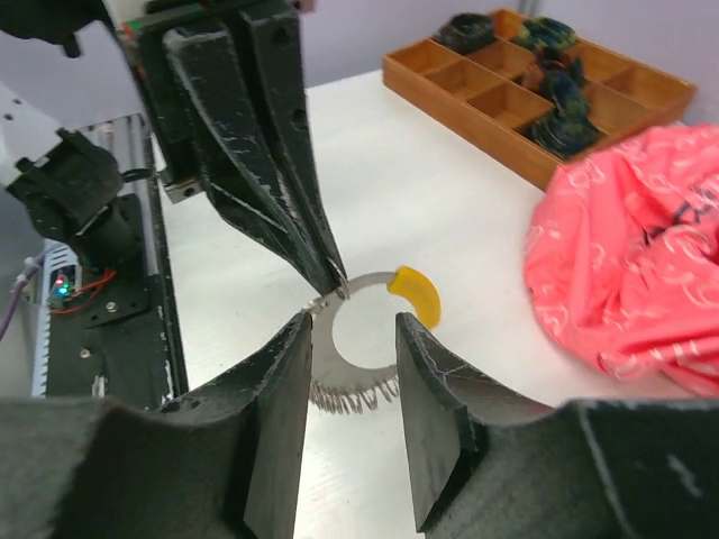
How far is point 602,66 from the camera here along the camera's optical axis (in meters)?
0.633

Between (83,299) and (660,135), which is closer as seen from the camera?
(83,299)

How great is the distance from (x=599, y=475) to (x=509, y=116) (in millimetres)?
664

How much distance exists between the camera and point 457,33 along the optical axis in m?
0.651

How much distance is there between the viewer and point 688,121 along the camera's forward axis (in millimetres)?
601

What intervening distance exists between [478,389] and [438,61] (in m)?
0.697

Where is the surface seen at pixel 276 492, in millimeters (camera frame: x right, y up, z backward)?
(-16, -43, -85)

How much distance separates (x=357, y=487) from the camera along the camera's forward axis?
34.3 cm

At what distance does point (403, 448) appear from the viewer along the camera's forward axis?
14.15 inches

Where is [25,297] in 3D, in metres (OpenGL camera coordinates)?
(-0.374, -0.029, -0.486)

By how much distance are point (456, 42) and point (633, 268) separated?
17.53 inches

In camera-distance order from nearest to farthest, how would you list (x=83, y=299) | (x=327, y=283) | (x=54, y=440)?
(x=54, y=440)
(x=327, y=283)
(x=83, y=299)

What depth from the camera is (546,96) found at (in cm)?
56.6

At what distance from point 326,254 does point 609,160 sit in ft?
1.299

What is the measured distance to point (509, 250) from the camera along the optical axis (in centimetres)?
47.9

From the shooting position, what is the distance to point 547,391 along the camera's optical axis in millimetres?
380

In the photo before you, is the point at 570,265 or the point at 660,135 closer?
the point at 570,265

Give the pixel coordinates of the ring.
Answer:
[416,297]
